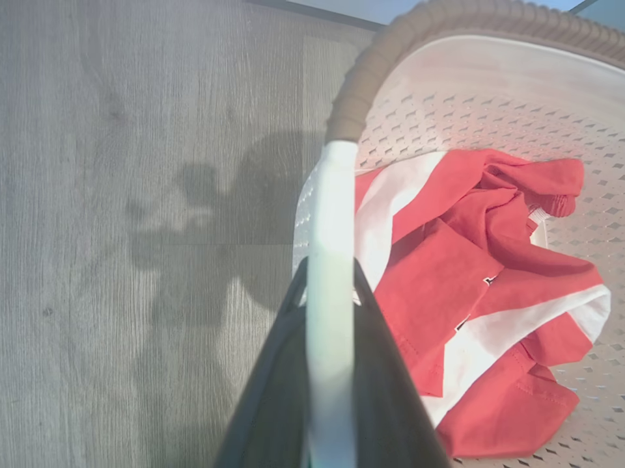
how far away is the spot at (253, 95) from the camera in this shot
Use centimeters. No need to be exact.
Roughly 45 cm from the viewpoint.
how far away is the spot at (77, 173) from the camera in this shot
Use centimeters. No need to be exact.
Roughly 40 cm from the viewpoint.
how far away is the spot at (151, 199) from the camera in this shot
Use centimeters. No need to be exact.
Roughly 42 cm from the viewpoint.
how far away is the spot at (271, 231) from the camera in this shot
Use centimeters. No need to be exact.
Roughly 45 cm from the viewpoint.
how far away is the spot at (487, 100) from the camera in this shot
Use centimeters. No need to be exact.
Roughly 16 cm from the viewpoint.
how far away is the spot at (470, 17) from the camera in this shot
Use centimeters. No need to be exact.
Roughly 10 cm from the viewpoint.
